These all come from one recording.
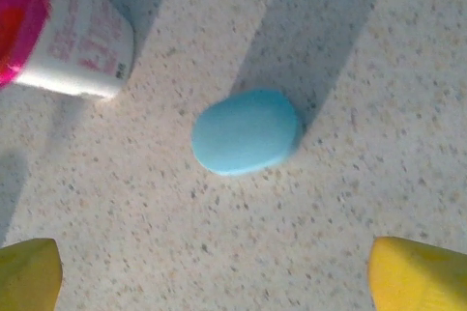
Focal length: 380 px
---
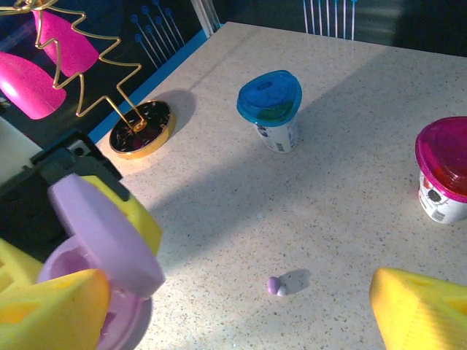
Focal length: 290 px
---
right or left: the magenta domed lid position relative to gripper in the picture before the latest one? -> Left
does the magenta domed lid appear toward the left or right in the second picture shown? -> Right
